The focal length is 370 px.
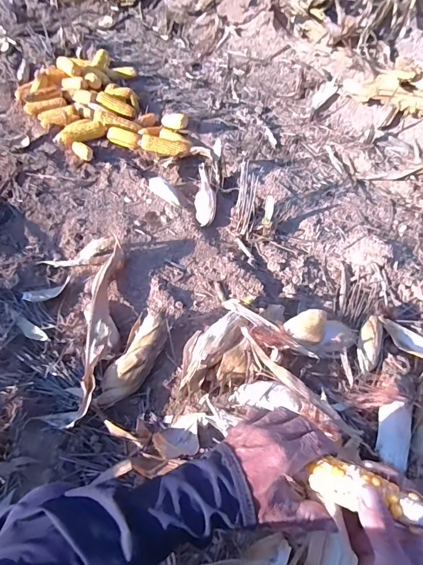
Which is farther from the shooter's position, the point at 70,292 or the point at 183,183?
the point at 183,183

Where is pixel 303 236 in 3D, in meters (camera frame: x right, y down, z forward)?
(0.290, -0.144, 1.173)

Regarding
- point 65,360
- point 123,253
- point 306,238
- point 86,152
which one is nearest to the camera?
point 65,360

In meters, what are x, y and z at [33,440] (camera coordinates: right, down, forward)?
(-0.380, 0.337, 0.798)

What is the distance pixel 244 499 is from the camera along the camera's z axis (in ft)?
1.112

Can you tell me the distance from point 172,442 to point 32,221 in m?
0.851

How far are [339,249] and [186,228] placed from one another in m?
0.469

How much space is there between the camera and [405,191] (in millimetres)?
1276

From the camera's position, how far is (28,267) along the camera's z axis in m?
1.126

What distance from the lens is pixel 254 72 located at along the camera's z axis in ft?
5.734

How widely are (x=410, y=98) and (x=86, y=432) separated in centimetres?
150.7

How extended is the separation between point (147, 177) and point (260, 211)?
399 millimetres

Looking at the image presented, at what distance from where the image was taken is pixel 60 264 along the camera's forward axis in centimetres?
110.1

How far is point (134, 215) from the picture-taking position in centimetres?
118.4

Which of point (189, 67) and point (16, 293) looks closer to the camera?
point (16, 293)

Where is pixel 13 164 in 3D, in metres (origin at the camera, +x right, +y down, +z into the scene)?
(-0.684, -0.408, 1.286)

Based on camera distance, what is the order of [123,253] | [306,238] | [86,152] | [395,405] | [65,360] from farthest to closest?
[86,152], [306,238], [123,253], [65,360], [395,405]

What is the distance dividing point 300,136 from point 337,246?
0.602m

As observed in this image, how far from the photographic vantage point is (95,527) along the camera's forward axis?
12.53 inches

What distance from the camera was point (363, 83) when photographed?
4.843 ft

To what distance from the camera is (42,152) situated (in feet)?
4.412

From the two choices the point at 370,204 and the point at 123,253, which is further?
the point at 370,204

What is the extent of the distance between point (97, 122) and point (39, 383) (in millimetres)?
965
